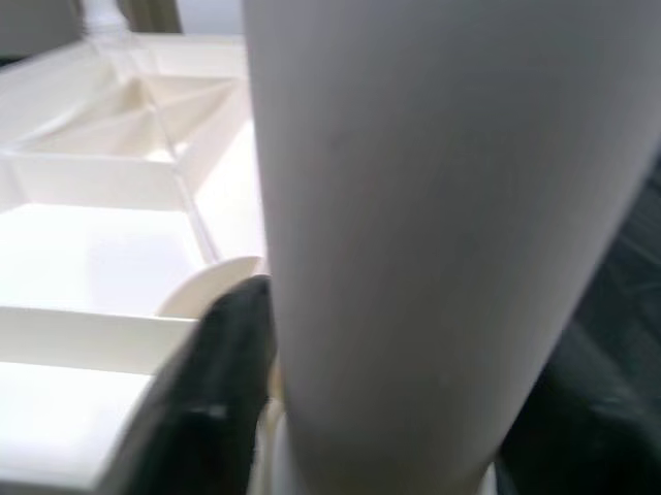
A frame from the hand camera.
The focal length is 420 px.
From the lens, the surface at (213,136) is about twenty-nine centimetres away.
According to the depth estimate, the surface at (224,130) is thirty centimetres from the camera.
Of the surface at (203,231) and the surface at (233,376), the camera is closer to the surface at (233,376).
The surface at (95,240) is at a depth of twenty-one centimetres.
